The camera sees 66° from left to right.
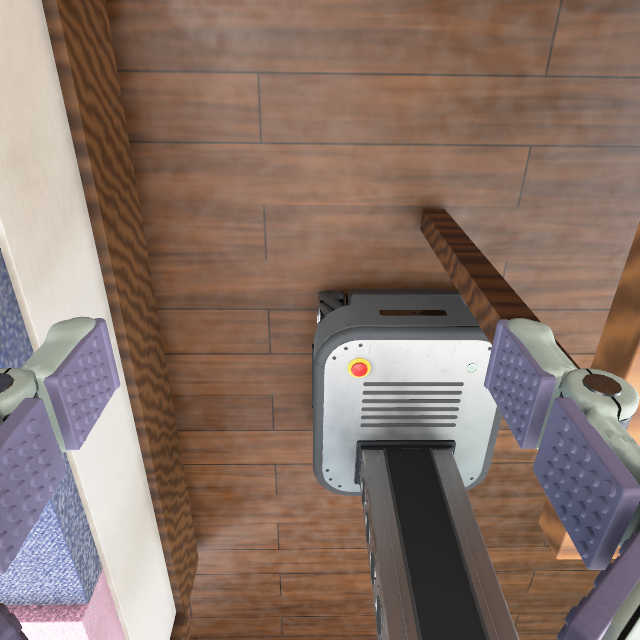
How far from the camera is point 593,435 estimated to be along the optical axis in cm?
9.5

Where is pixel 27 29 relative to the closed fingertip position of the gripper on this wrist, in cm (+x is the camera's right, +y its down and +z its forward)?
(-38.7, -39.8, 51.6)

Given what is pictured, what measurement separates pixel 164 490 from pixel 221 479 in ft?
0.95

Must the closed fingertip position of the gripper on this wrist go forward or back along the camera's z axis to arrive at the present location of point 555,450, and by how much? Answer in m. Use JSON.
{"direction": "back", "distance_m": 0.035}

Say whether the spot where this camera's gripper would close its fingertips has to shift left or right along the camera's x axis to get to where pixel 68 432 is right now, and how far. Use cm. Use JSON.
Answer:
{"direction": "left", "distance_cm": 5.5}

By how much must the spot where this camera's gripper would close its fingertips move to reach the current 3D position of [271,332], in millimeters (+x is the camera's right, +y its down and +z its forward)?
(-118, 23, 1099)

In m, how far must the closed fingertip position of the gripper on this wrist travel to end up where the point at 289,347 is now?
1.12

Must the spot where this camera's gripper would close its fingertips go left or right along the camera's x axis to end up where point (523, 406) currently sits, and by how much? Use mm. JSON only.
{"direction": "right", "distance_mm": 54}

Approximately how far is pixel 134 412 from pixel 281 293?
42.4 cm

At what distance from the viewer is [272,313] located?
47.72 inches

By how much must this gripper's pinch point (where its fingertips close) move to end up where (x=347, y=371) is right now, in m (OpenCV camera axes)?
(0.061, 0.096, 0.860)

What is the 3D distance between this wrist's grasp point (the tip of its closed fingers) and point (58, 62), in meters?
0.81

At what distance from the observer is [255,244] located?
1125 millimetres

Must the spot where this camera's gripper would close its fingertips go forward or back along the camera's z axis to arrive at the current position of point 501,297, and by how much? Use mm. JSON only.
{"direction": "forward", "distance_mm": 559}

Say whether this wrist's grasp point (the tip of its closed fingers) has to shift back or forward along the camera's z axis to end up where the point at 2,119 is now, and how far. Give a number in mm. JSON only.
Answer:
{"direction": "forward", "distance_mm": 463}

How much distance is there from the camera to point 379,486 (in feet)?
3.24

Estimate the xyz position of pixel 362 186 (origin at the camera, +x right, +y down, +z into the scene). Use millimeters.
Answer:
(92, -290, 1065)

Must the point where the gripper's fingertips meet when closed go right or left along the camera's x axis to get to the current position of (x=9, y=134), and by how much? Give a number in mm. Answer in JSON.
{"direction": "left", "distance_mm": 386}

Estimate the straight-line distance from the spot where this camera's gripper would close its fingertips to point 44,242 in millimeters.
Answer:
691

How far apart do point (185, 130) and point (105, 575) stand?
2.916 feet
